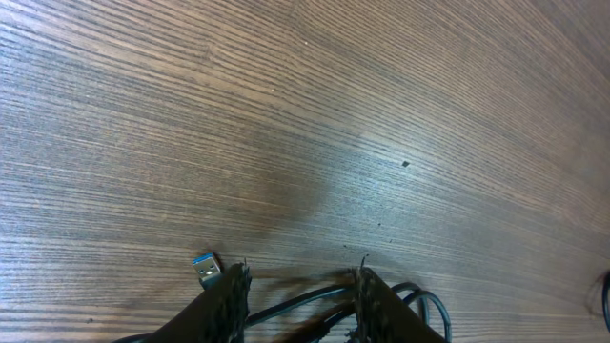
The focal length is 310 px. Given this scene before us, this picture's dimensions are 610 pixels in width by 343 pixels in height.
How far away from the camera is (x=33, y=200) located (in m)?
0.139

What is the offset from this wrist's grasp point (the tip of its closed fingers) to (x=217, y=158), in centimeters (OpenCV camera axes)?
(-4.7, -4.1, 7.4)

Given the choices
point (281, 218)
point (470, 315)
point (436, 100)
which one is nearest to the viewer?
point (281, 218)

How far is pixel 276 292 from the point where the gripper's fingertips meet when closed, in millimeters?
123

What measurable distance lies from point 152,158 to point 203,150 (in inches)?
1.00

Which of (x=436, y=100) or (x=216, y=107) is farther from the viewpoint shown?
(x=436, y=100)

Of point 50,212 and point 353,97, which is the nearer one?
point 50,212

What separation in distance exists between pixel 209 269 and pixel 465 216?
0.716 ft

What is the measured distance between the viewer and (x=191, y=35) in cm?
15.0

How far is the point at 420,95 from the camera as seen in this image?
21.8 centimetres

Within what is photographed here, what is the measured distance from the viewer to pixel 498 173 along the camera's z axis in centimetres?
27.7

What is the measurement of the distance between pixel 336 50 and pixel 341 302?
0.586ft

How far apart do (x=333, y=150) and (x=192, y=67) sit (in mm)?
95

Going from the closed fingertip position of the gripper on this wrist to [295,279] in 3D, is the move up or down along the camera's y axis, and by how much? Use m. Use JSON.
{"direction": "down", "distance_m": 0.039}

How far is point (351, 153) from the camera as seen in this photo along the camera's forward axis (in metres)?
0.205

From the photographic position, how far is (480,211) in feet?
0.916

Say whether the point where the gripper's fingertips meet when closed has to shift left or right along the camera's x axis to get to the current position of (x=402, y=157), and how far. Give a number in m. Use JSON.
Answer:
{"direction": "right", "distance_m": 0.071}

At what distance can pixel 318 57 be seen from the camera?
17.9 centimetres

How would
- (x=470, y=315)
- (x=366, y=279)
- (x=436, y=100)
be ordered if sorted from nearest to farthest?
(x=366, y=279)
(x=436, y=100)
(x=470, y=315)

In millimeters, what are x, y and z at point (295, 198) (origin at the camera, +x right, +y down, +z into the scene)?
(-6, 16, 196)

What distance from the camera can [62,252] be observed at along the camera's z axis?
149mm

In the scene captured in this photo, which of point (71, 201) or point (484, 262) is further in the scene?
point (484, 262)

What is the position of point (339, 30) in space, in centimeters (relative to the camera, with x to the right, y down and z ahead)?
(2.0, -8.3, 18.1)

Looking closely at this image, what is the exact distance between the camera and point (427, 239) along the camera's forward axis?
10.14 inches

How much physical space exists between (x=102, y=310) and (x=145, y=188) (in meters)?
0.071

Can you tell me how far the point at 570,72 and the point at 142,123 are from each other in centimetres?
36.1

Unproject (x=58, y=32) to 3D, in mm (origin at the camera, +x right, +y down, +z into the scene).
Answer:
(-104, -59, 129)
